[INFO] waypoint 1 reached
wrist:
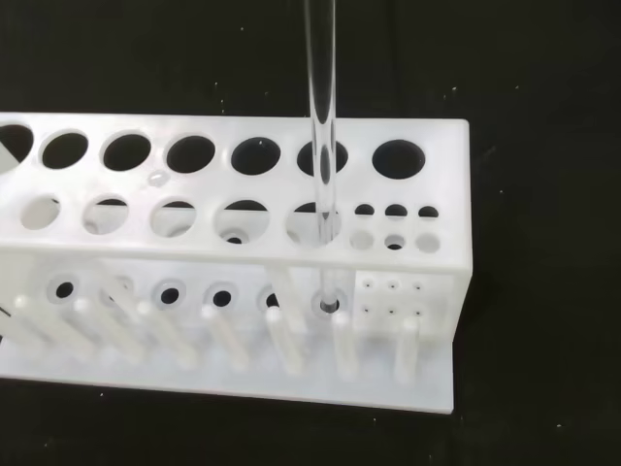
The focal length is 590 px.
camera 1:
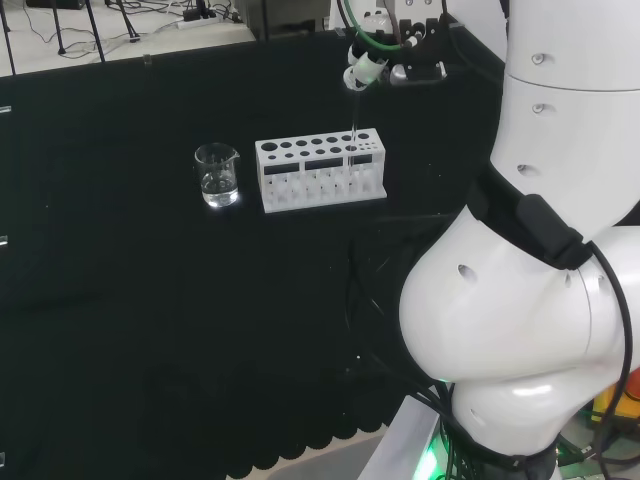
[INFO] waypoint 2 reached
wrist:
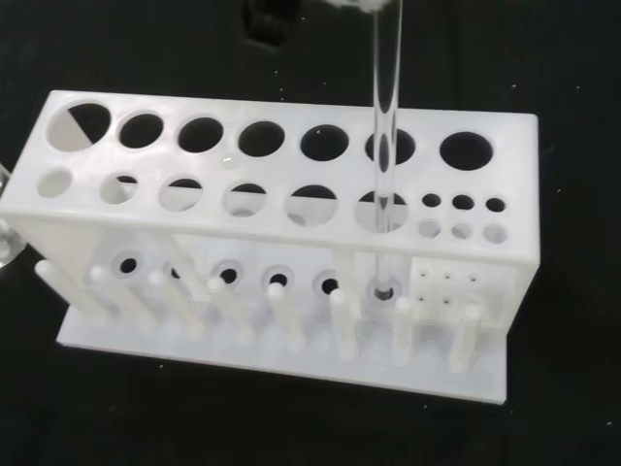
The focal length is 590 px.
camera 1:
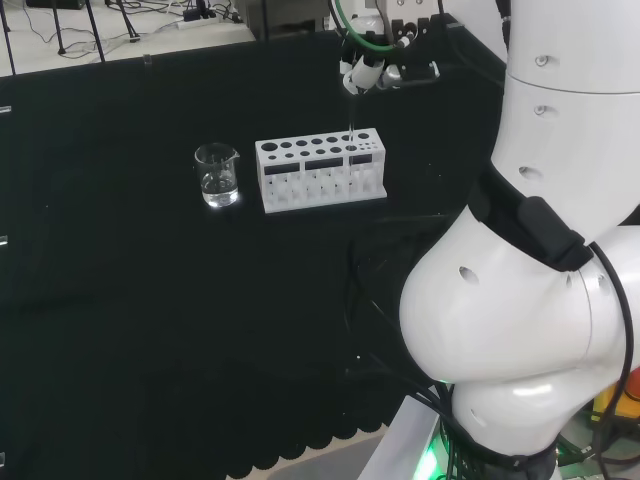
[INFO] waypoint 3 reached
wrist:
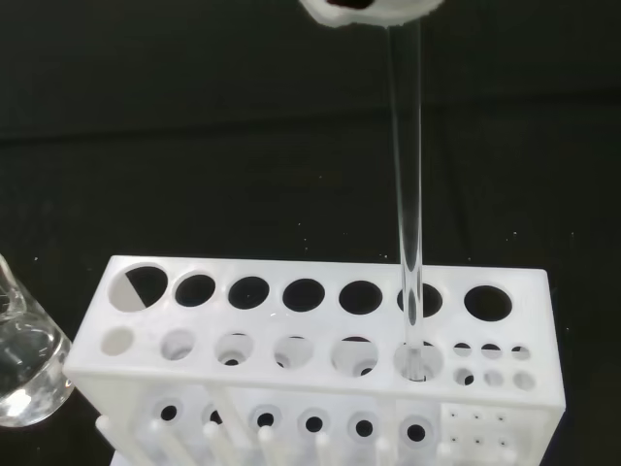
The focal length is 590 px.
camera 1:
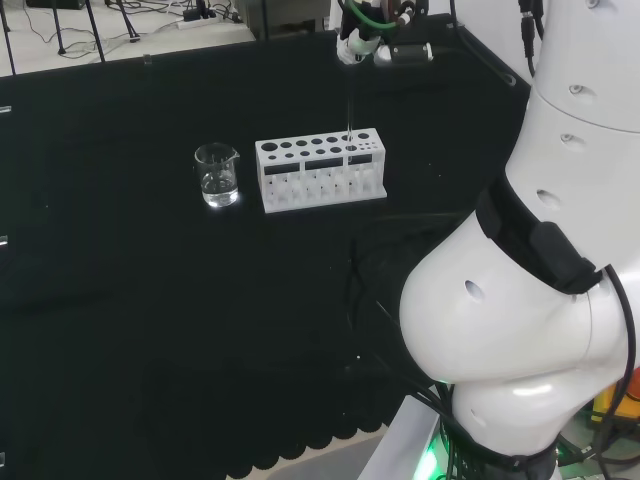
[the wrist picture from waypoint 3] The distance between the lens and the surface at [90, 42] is 65.0 cm.
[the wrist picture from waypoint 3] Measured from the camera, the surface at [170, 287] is 30.7 cm away.
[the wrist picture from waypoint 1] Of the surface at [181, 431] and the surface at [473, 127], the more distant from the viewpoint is the surface at [473, 127].
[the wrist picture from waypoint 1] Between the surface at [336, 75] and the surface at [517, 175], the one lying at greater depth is the surface at [336, 75].
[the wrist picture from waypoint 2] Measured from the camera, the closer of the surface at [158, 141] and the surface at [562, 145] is the surface at [158, 141].
